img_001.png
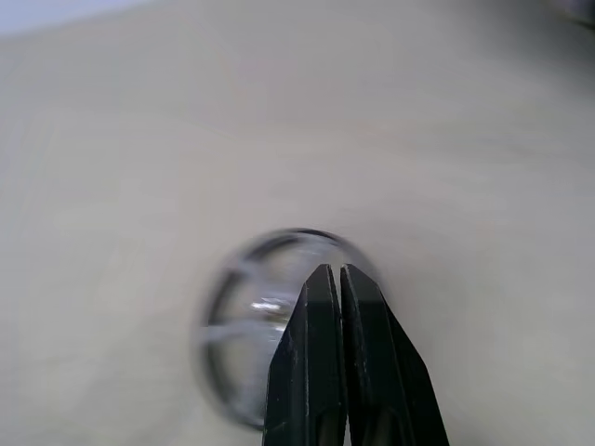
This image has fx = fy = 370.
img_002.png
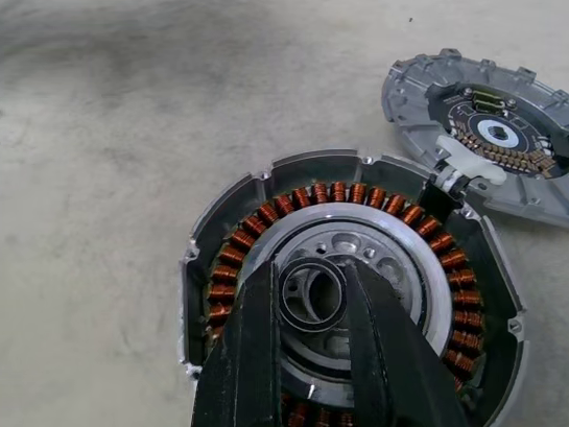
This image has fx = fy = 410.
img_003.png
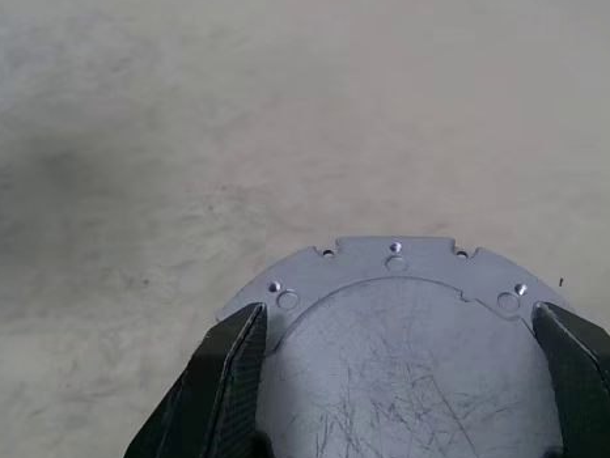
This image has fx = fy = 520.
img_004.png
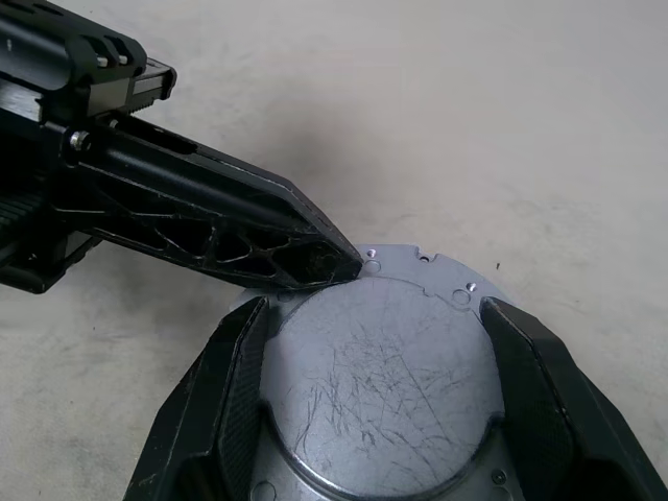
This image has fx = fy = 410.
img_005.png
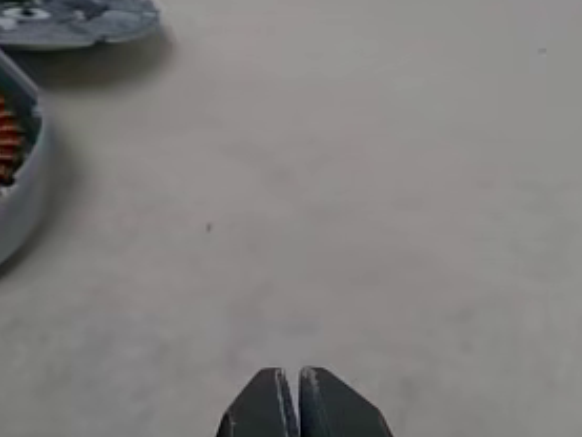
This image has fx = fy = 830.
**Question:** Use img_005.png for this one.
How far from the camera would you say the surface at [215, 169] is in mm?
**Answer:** 225 millimetres from the camera.

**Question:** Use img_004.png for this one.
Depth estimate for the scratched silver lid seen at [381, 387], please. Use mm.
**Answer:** 92 millimetres or so.

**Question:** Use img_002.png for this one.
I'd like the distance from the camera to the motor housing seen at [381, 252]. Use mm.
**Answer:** 112 millimetres from the camera.

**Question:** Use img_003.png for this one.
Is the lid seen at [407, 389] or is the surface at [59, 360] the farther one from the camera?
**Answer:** I think the surface at [59, 360].

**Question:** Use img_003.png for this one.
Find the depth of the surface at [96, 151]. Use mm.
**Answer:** 184 millimetres from the camera.

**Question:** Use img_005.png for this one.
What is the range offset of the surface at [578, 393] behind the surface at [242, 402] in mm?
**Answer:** Approximately 102 millimetres.

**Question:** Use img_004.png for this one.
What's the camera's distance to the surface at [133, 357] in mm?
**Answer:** Around 116 millimetres.

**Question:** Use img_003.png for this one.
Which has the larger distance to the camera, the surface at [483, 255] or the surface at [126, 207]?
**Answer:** The surface at [126, 207] is the farther one.

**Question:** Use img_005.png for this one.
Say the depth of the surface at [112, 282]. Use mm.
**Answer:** About 189 millimetres.

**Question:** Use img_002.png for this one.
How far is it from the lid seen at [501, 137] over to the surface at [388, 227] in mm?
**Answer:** approx 76 millimetres

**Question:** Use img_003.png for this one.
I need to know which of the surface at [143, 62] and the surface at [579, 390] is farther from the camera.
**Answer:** The surface at [143, 62] sits farther back.

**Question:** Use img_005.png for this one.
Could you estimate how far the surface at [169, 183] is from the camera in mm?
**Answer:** The surface at [169, 183] sits about 217 millimetres away.

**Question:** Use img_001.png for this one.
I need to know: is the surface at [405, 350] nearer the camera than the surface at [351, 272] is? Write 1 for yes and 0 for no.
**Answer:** 1

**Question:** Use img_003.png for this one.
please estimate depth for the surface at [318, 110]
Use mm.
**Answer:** The surface at [318, 110] sits about 188 millimetres away.

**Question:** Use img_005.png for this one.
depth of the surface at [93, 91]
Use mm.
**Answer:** Roughly 242 millimetres.

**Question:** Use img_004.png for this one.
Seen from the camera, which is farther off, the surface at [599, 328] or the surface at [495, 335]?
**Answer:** I think the surface at [599, 328].

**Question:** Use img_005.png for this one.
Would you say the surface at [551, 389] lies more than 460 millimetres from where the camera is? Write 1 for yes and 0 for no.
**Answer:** 0

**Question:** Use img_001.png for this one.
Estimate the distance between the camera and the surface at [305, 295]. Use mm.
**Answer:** That's 81 millimetres.

